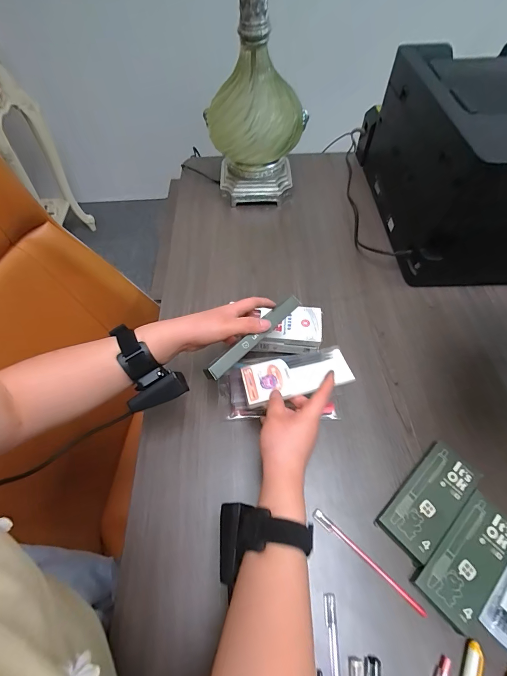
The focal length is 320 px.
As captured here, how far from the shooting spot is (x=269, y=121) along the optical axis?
2.050 ft

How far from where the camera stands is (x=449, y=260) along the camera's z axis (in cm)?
57.1

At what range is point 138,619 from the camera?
1.188 ft

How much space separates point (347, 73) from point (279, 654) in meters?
1.347

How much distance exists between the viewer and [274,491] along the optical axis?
0.304m

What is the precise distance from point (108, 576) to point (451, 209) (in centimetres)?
74.2

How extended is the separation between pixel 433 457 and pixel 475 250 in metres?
0.355

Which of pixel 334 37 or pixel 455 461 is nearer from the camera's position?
pixel 455 461

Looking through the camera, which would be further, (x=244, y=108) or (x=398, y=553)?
(x=244, y=108)

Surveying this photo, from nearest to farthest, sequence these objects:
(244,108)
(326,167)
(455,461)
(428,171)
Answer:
(455,461), (428,171), (244,108), (326,167)

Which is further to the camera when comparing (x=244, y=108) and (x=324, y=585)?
(x=244, y=108)

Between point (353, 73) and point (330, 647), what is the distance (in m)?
1.378

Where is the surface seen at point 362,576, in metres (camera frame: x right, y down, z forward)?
(0.130, 0.286, 0.385)

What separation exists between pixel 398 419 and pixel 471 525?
149mm

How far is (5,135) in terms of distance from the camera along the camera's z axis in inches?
45.97

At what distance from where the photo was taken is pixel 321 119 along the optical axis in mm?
1163

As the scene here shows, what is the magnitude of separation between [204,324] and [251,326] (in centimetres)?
5.7

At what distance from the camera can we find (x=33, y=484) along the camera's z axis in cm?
56.9

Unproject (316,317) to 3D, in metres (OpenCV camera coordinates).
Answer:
(0.104, -0.034, 0.528)

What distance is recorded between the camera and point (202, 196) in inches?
32.77

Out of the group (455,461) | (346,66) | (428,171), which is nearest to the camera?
(455,461)

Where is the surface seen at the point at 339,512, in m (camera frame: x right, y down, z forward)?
(0.114, 0.230, 0.425)

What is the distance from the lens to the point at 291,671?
218mm
